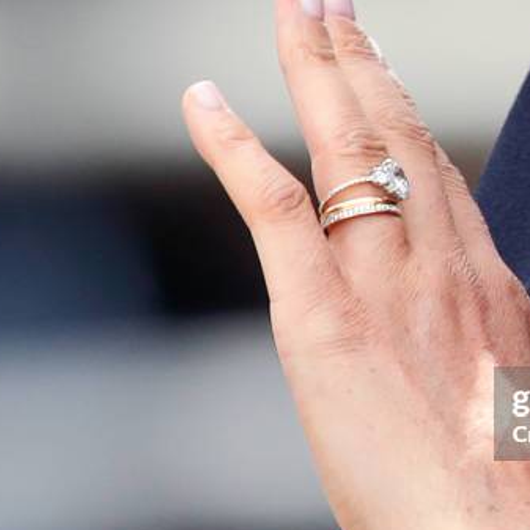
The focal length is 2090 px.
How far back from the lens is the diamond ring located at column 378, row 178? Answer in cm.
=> Somewhere near 49.3 centimeters.
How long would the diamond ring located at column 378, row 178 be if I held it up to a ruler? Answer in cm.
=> 2.1 centimeters, roughly.
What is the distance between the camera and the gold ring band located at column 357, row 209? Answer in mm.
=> I'd estimate 489 millimeters.
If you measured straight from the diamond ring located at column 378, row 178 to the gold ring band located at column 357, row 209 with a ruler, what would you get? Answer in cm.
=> approx 1.0 centimeters
